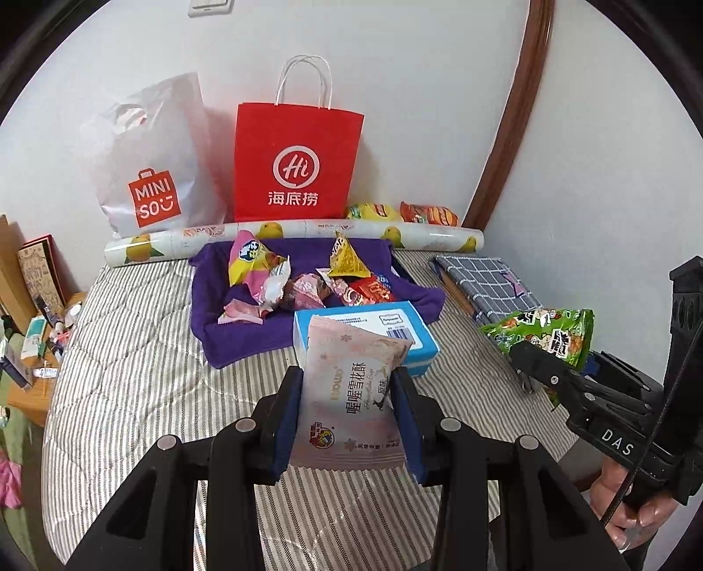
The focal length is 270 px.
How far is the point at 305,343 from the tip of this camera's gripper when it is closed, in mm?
146

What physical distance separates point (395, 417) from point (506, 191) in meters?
0.814

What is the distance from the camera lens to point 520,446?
59 millimetres

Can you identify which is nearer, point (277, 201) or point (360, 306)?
point (360, 306)

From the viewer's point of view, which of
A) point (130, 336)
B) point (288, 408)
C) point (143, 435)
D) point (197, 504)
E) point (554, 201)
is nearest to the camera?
point (288, 408)

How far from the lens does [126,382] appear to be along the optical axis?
0.237 m

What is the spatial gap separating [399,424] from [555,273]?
703 mm

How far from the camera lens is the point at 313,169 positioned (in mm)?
449

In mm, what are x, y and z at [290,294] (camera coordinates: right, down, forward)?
(-72, -14, 344)

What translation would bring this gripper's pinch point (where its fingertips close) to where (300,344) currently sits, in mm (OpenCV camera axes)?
(-49, 8, 155)

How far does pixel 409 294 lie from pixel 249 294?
250 mm

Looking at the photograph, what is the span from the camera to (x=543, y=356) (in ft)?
0.424

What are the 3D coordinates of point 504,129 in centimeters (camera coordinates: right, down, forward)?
(45.4, -50.5, 55.8)

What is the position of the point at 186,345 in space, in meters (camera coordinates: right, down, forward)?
(-0.206, 0.053, 0.301)

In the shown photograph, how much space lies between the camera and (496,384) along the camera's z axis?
34.6cm

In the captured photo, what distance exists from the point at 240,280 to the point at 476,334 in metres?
0.385

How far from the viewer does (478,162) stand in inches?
25.64

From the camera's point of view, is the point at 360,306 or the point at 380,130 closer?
the point at 360,306

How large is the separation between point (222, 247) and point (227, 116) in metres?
0.278

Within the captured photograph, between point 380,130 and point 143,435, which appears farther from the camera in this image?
point 380,130

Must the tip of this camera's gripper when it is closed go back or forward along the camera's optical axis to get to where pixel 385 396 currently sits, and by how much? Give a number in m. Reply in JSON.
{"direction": "back", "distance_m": 0.023}

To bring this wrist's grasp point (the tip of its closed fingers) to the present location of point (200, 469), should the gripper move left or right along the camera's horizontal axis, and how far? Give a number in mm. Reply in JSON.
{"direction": "left", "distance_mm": 43}

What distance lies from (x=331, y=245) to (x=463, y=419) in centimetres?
36.8

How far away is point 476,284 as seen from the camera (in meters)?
0.476

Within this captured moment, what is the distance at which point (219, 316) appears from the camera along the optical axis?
1.011 feet

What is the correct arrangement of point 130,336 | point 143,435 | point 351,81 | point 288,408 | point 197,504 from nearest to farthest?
point 288,408 → point 197,504 → point 143,435 → point 130,336 → point 351,81

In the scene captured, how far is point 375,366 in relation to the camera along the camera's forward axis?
111 mm
